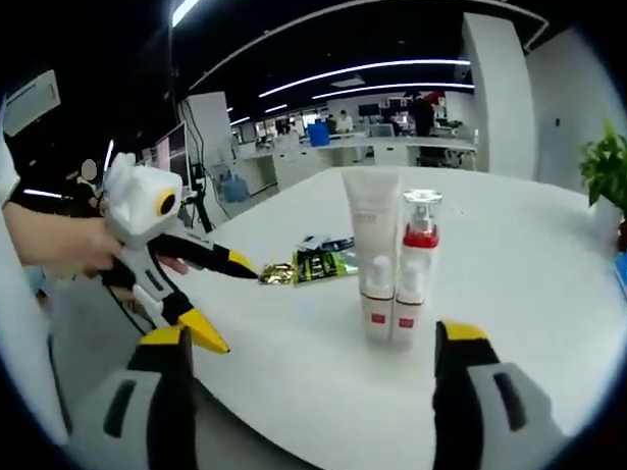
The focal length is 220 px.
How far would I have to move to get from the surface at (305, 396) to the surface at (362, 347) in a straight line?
9.0 cm or so.
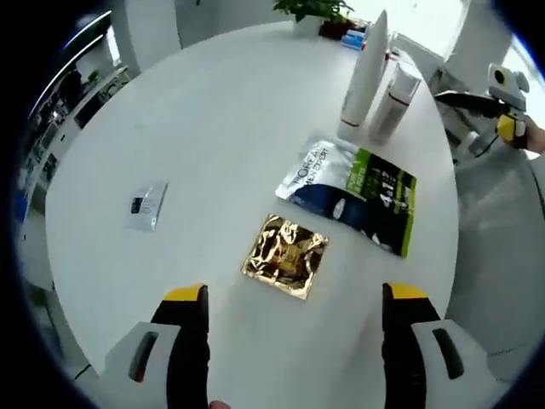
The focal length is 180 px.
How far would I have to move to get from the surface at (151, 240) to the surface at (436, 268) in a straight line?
33.8 cm or so.
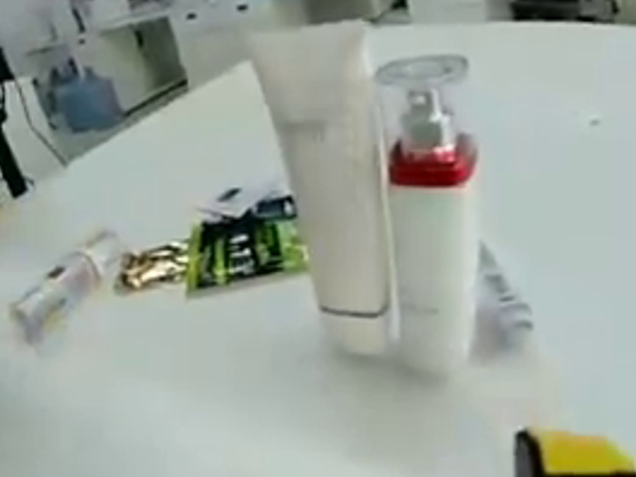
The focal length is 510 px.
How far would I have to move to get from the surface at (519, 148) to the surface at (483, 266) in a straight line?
23.7 cm or so.
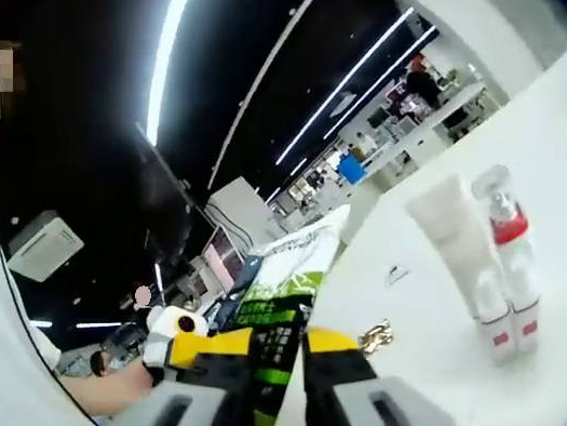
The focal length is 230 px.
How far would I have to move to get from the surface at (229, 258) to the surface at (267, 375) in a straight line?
69.2 cm or so.
